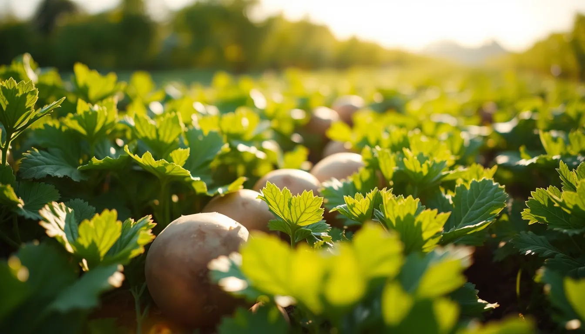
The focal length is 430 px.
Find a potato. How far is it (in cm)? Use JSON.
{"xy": [190, 267], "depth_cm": 33.6}
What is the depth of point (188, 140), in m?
0.45
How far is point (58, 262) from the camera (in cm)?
26.7
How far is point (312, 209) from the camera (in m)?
0.35
